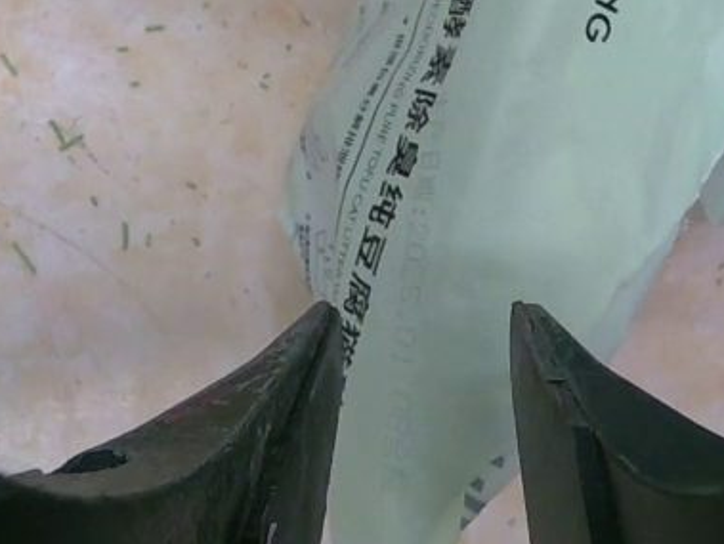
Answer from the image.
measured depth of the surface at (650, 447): 77 mm
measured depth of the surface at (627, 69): 163 mm
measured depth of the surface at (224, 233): 361 mm
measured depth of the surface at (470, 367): 176 mm
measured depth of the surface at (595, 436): 82 mm
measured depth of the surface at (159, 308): 358 mm
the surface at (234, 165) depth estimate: 359 mm
